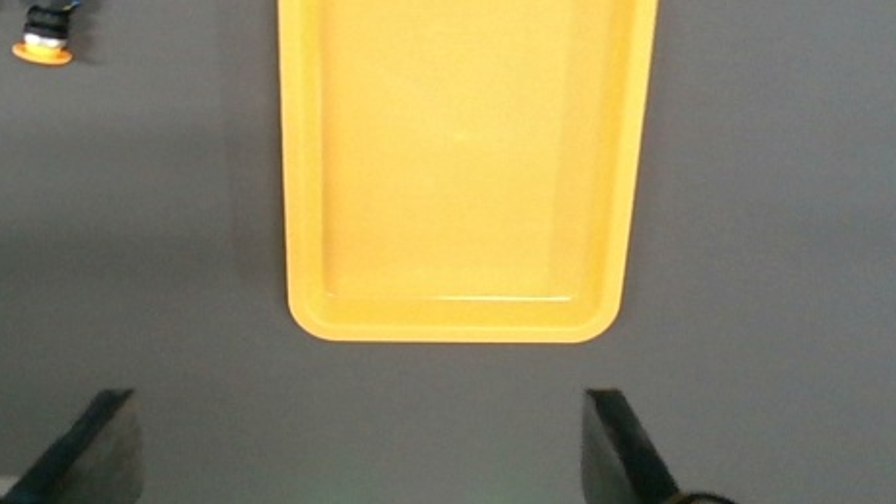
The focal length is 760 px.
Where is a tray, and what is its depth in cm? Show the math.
Position in the image: (466, 51)
Edge pixels: (283, 124), (640, 131)
Size in the image = √((640 - 283)² + (131 - 124)²) = 357 px
Physical size ≈ 26.4 cm
Depth = focal length × physical size / size in the image = 760 × 26.4 / 357 = 56.2 cm
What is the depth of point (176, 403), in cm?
66.5
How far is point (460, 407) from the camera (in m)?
0.67
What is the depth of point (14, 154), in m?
0.59
